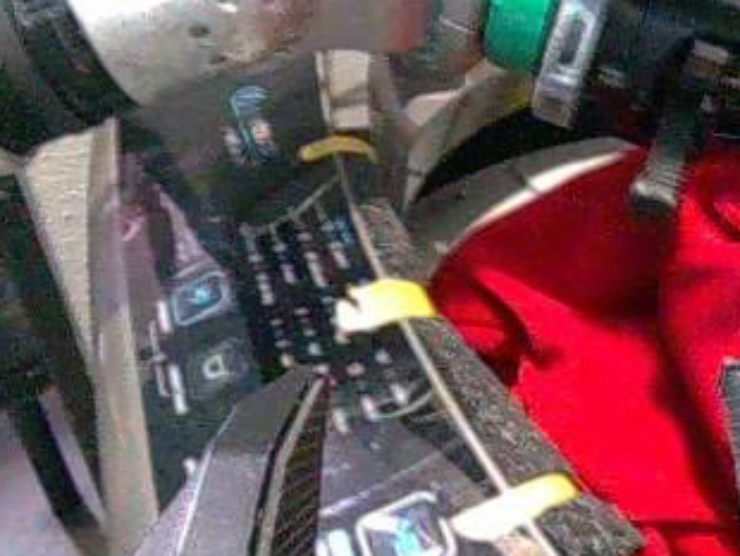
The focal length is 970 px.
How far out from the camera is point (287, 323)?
0.846 feet

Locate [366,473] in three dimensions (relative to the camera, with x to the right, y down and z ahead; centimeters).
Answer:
(-0.1, 4.4, 21.9)

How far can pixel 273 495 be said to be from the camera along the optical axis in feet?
0.275

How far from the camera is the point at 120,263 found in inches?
11.40

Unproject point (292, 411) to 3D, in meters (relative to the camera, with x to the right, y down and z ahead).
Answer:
(-0.008, 0.013, 0.097)

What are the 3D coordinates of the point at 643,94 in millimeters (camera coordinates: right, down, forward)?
(69, -46, 238)

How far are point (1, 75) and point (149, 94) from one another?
3.6cm

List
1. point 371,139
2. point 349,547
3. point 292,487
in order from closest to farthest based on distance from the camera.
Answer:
point 292,487 < point 349,547 < point 371,139

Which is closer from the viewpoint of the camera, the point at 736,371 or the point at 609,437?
the point at 736,371

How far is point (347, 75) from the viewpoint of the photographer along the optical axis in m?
0.366

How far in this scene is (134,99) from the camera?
0.256m

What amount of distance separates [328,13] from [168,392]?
106 millimetres

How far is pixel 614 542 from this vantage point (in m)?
0.210

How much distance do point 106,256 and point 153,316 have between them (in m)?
0.036

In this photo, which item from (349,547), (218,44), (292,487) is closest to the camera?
(292,487)

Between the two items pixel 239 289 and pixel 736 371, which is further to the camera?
pixel 239 289

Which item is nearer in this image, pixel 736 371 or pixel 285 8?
pixel 736 371

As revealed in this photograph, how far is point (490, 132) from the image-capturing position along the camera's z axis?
17.57 inches

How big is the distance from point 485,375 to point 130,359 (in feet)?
0.317

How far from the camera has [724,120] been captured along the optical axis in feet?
0.792

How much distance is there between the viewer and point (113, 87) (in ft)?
0.824

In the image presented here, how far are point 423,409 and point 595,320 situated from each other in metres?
0.101
